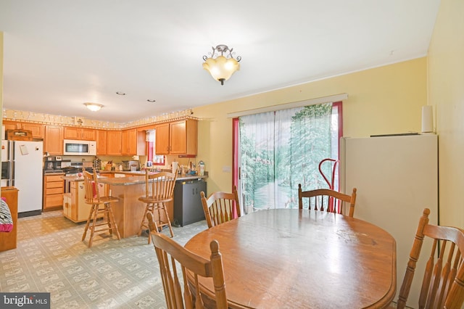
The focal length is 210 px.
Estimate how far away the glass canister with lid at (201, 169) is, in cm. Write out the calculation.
Endpoints: (201, 160), (201, 175)
Actual size ≈ 31.8 cm
Size in the image = 175 − 160 = 15 px
Depth = focal length × actual size / size in the image = 210 × 31.8 / 15 = 445.2 cm
